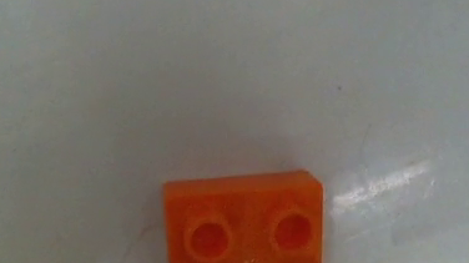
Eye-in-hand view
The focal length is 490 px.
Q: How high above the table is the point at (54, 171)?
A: ~0.0cm
